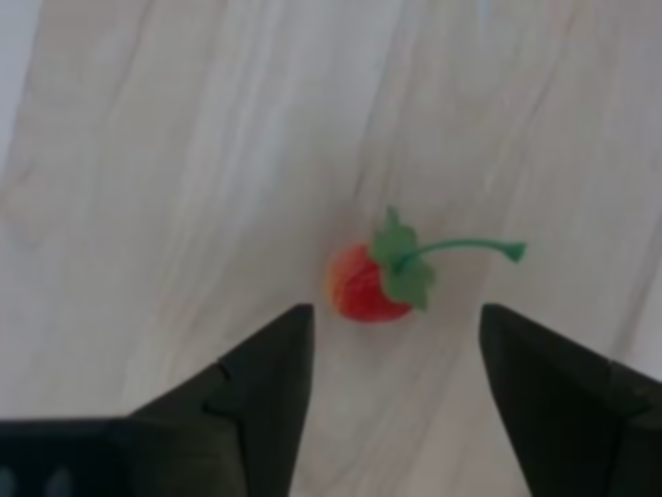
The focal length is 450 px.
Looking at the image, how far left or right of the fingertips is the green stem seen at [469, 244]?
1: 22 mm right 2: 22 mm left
1
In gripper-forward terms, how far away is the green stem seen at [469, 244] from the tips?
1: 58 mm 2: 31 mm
2
